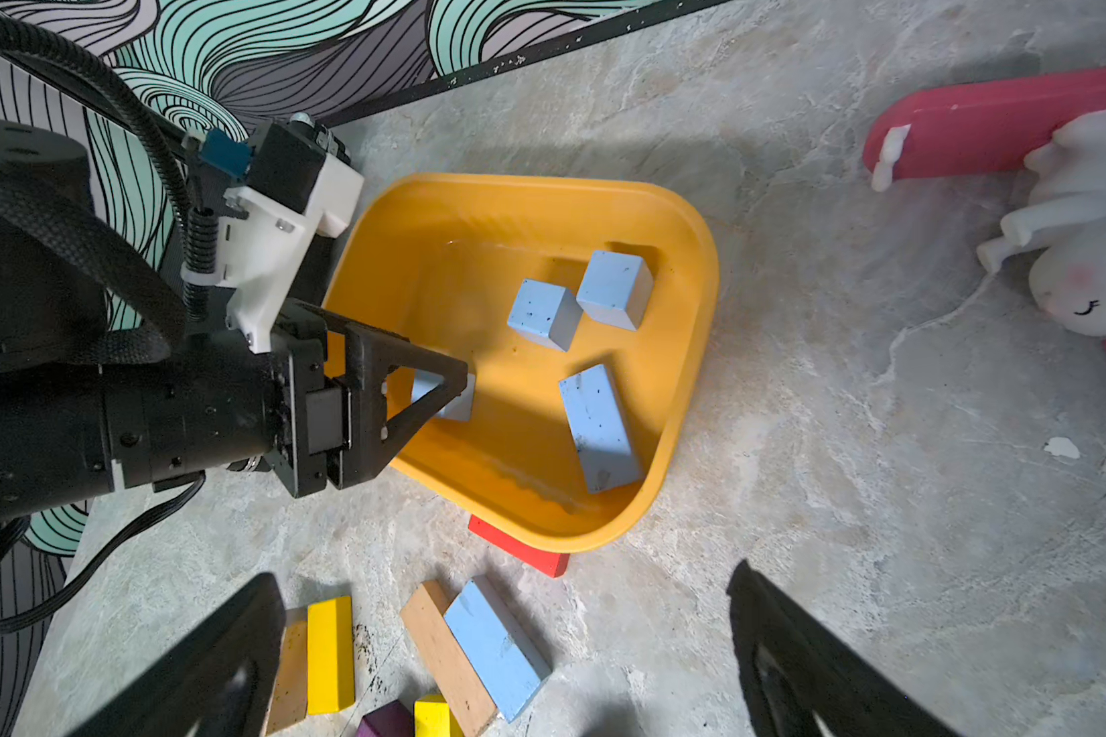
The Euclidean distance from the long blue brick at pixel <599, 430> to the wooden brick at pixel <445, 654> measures 14.8 centimetres.
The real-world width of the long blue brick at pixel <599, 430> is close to 2.7 centimetres.
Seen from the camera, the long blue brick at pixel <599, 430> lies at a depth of 24.1 centimetres.
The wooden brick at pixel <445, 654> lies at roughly 25.5 centimetres from the camera.
